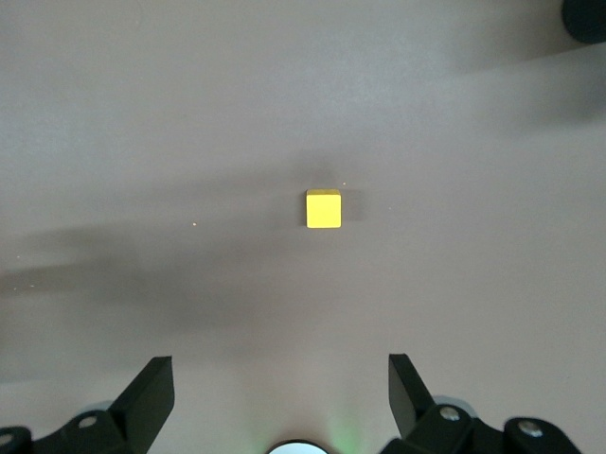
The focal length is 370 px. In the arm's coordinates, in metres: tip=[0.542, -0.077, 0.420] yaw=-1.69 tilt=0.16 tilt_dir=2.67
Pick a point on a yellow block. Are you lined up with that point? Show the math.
Yellow block: at (323, 202)
Where the gripper would land: (309, 201)
Offset right in the picture: about 0.020 m
Offset up in the picture: about -0.003 m
Picture right, in the arm's axes = (cos(yaw), sin(yaw)) = (cos(-1.69), sin(-1.69)) = (-0.119, -0.993)
Picture up, in the arm's axes = (-sin(yaw), cos(yaw)) = (0.993, -0.119)
Move = offset right * picture right + offset up * picture up = 0.020 * (-0.119, -0.993) + (-0.003) * (0.993, -0.119) = (-0.005, -0.020) m
New position = tip + move = (0.542, -0.077) + (-0.005, -0.020) = (0.537, -0.097) m
Length of the move = sqrt((-0.005)^2 + (-0.020)^2) = 0.021 m
Lined up (within 0.02 m)? 0.021 >= 0.02, so no
